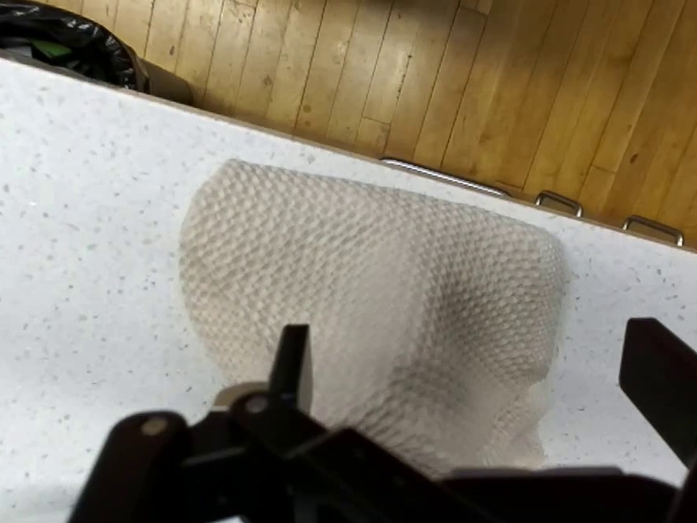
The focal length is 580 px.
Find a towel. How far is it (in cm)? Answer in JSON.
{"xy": [421, 278], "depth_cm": 27.1}
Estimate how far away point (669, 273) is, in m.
0.305
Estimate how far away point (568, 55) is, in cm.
98.4
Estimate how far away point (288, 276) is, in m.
0.275
